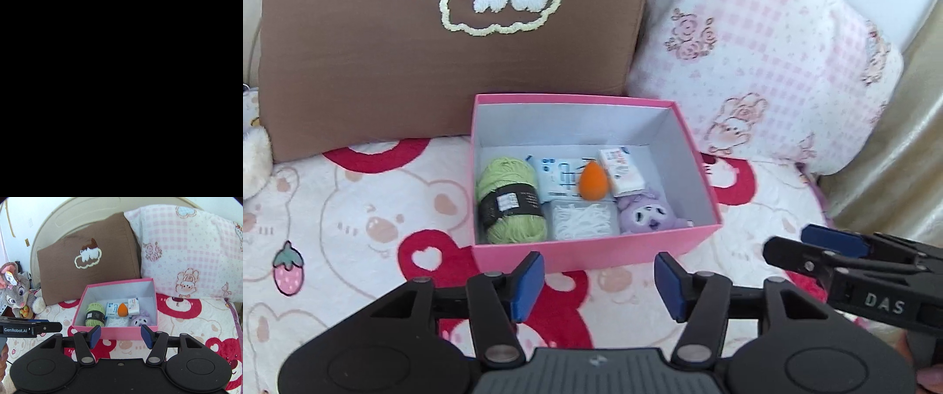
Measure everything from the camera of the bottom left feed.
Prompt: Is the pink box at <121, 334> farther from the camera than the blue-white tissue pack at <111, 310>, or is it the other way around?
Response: The blue-white tissue pack.

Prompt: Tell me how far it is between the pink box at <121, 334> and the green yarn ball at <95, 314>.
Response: About 131 mm.

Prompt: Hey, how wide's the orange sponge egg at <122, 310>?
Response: About 41 mm.

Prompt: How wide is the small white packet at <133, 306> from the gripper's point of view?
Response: About 44 mm.

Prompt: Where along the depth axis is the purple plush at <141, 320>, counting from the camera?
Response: About 396 mm.

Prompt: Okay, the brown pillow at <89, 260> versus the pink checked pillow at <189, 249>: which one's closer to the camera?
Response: The pink checked pillow.

